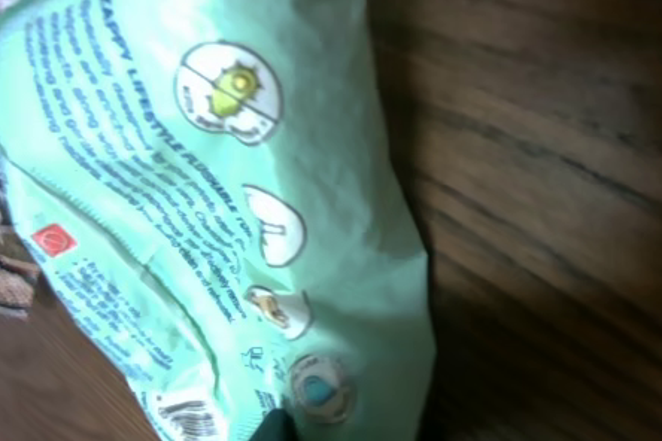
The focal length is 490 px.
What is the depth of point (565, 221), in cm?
7.6
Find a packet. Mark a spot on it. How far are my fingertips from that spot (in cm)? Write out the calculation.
Where the fingertips would meet: pixel (361, 437), depth ≈ 9.5 cm
Packet: pixel (185, 136), depth ≈ 6.8 cm
Forward = object depth − fingertip depth = 6.8 − 9.5 = -2.7 cm
Right of the fingertips ≈ -2.5 cm
Down from the fingertips ≈ -5.2 cm
Distance = √(forward² + right² + down²) = √((-2.7)² + (-2.5)² + (-5.2)²) = 6.4 cm
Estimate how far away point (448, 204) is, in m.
0.085
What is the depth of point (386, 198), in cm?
8.0
